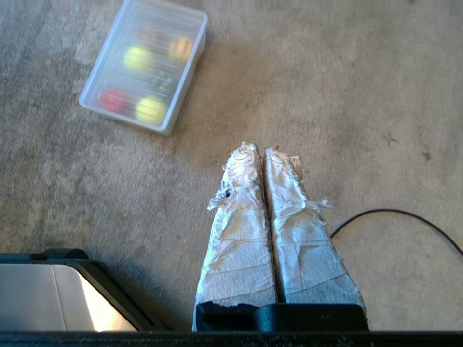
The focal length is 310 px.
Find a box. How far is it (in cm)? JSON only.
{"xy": [90, 93], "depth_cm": 61.1}
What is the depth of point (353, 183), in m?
0.64
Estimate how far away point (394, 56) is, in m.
0.69
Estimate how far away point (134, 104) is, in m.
0.63
